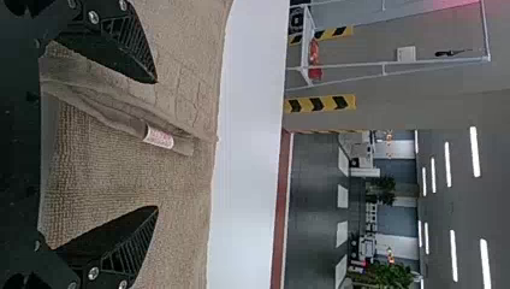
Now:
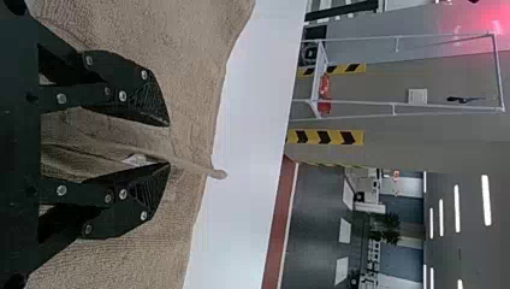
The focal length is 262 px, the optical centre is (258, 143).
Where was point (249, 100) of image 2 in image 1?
[250, 54]
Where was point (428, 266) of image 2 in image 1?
[423, 222]
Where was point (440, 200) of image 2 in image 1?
[432, 158]
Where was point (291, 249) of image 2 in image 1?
[293, 218]
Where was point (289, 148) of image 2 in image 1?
[284, 118]
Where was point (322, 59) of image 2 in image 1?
[310, 25]
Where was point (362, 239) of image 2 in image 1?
[359, 202]
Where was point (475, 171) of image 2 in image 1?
[465, 124]
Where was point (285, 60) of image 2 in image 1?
[279, 16]
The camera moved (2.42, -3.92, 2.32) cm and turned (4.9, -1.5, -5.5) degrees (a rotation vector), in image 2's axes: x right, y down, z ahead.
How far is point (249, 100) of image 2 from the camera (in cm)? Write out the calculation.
Same point in image 1: (250, 54)
Lens distortion: small
Without the rotation = (250, 54) rotated by (-4.9, 1.5, 5.5) degrees = (264, 78)
Disparity in y = 78 - 100 = -22 px
Pixels from centre = 78 - 143 = -65 px
Depth = (focal length × move down - pixels from centre × move ahead) / disparity = (262 × (-3.92) - (-65) × 2.32) / (-22) = (-1027.04 - (-150.8)) / (-22) = -876.24 / (-22) = 39.8 cm
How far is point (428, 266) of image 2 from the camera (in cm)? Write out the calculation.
Same point in image 1: (423, 222)
Lens distortion: small
Without the rotation = (423, 222) rotated by (-4.9, 1.5, 5.5) degrees = (429, 266)
Disparity in x = 429 - 428 = 1 px, too small to triangulate
Depth by eye ≈ 1010.8 cm
